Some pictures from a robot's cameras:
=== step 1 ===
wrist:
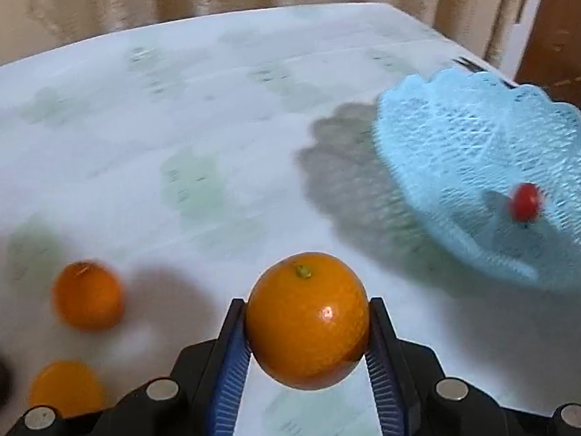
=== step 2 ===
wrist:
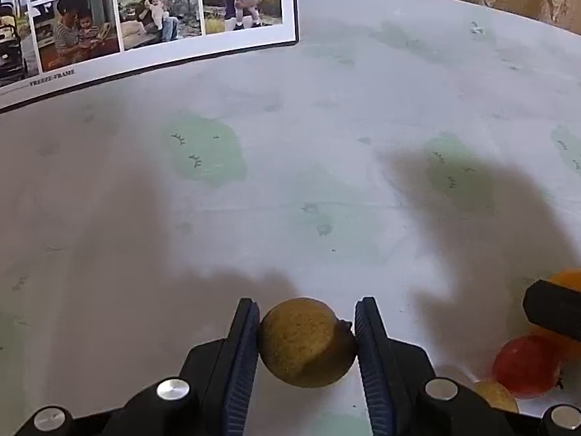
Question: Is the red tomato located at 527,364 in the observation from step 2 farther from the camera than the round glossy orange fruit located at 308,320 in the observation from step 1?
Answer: yep

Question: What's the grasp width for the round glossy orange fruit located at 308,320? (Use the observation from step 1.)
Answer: ~1.3 inches

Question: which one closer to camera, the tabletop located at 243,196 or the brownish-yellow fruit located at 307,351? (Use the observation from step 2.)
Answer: the brownish-yellow fruit

